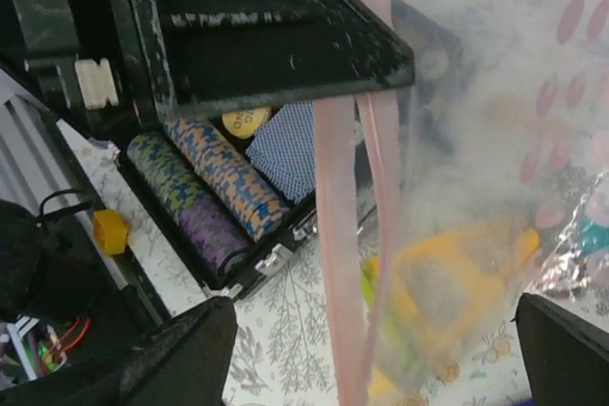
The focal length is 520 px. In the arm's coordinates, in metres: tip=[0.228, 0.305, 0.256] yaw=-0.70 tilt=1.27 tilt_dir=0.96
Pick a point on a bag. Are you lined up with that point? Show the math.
Bag: pixel (567, 195)
Spot straight below the gripper: (474, 392)
Error right in the image ≈ 0.083 m
Error up in the image ≈ 0.145 m
Image right, in the arm's axes = (cos(yaw), sin(yaw)) = (cos(-0.70), sin(-0.70)) = (0.765, -0.644)
Image up, in the arm's axes = (-sin(yaw), cos(yaw)) = (0.644, 0.765)
Move = error right × image right + error up × image up = 0.083 × (0.765, -0.644) + 0.145 × (0.644, 0.765) = (0.157, 0.057) m
Goal = tip + move = (0.228, 0.305) + (0.157, 0.057) = (0.385, 0.362) m
Length of the move = √(0.157² + 0.057²) = 0.167 m
Lined up (within 0.02 m)? 0.167 ≥ 0.02, so no
